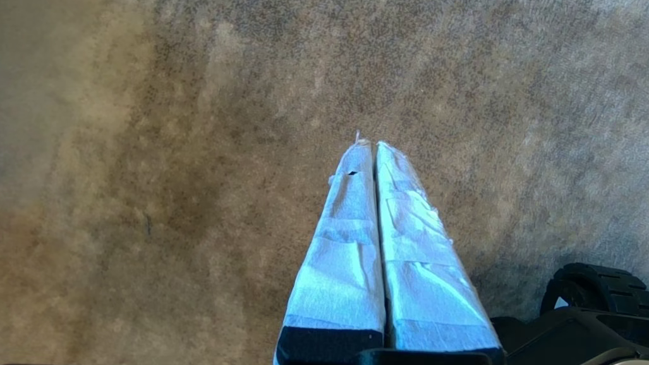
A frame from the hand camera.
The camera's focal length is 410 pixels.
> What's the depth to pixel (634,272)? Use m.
0.547 m
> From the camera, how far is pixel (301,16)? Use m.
0.488 m
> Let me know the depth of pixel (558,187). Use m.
0.525 m
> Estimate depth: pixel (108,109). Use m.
0.509 m
